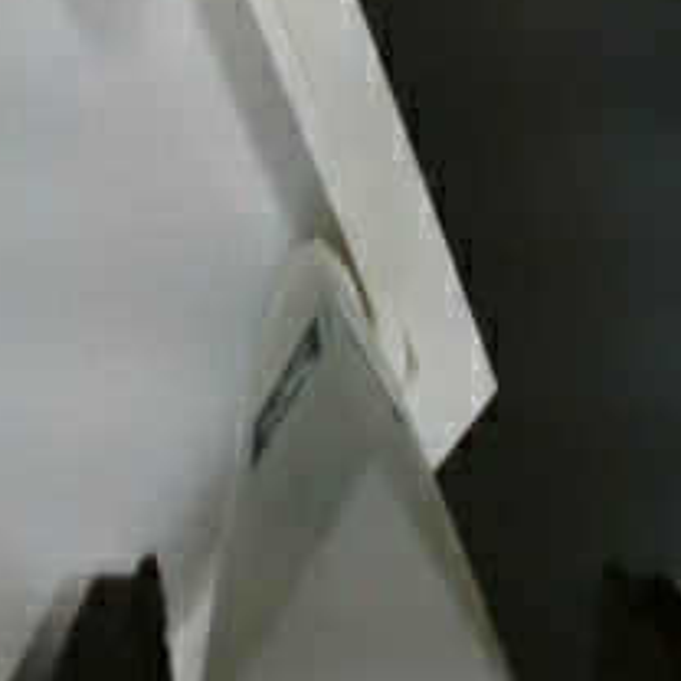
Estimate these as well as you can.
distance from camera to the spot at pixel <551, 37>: 19.5 cm
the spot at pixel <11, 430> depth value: 19.2 cm
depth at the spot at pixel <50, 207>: 18.3 cm
